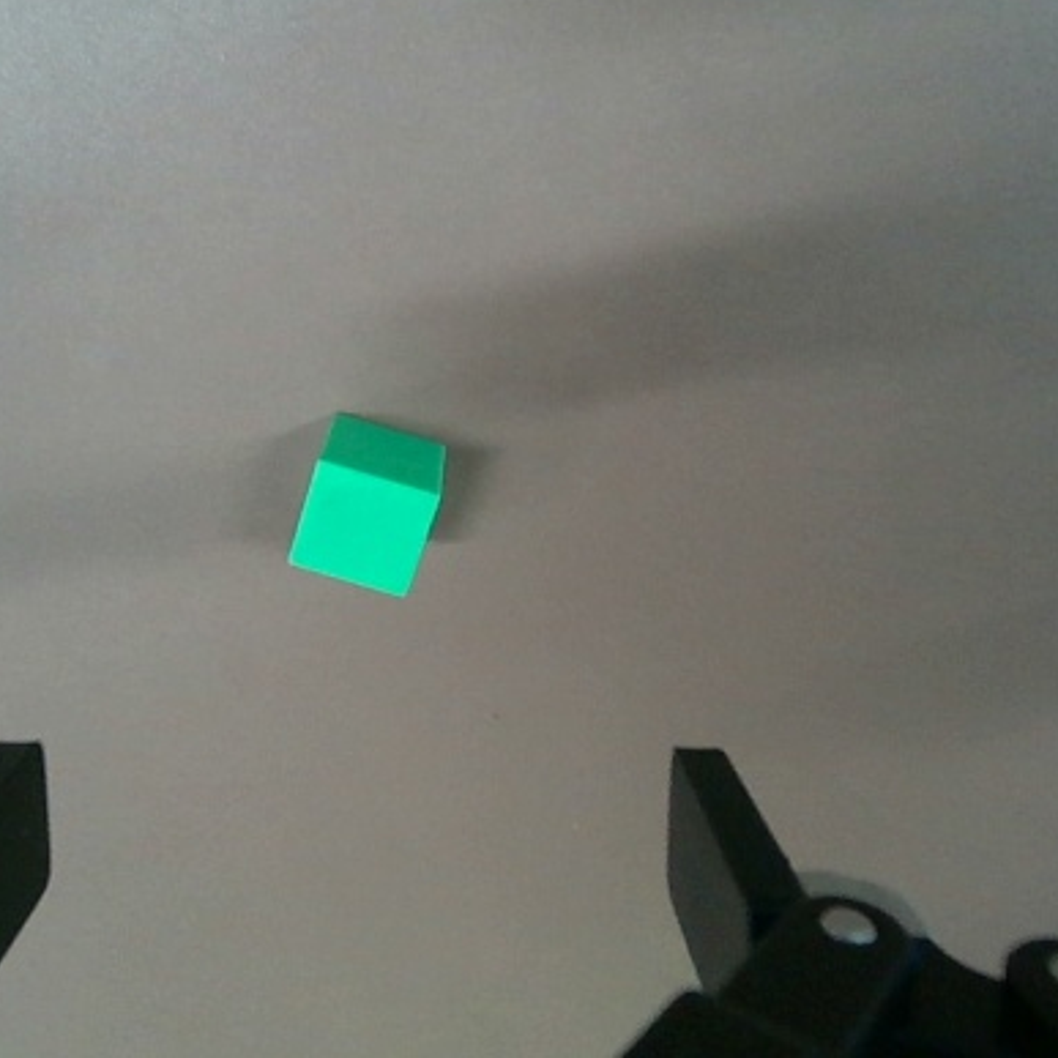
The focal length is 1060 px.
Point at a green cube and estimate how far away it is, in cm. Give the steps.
Location: (373, 498)
Edge pixels: (348, 582), (394, 430)
Apparent size = √((394 − 348)² + (582 − 430)²) = 159 px
Real size ≈ 4.5 cm
Distance = focal length × real size / apparent size = 1060 × 4.5 / 159 = 30.0 cm
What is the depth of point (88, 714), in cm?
35.3
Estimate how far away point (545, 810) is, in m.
0.36
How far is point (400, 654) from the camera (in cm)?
33.8
